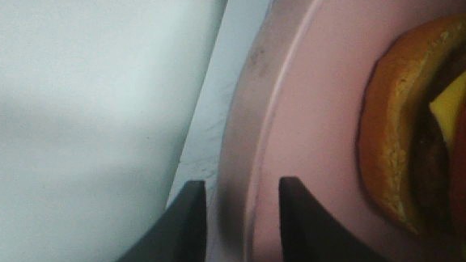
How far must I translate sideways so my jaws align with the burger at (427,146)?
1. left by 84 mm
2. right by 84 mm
2
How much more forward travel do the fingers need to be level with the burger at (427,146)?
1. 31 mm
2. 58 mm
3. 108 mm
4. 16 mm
2
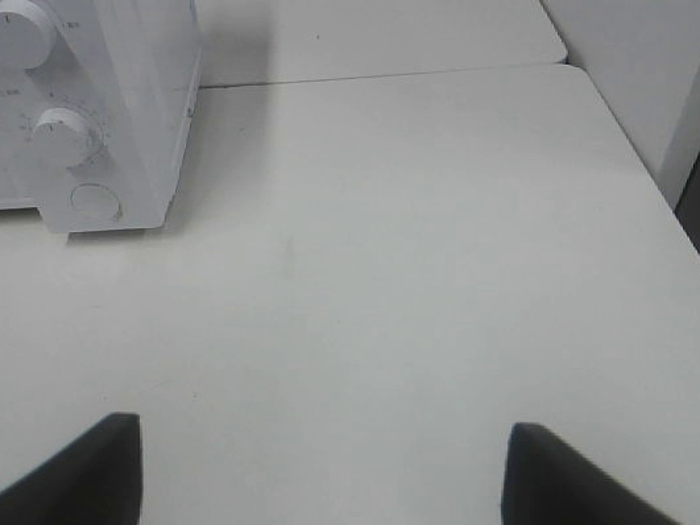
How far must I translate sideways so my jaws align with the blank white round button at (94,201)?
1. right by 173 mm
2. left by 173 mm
2
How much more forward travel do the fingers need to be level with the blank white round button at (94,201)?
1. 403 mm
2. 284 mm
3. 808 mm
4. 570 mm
1
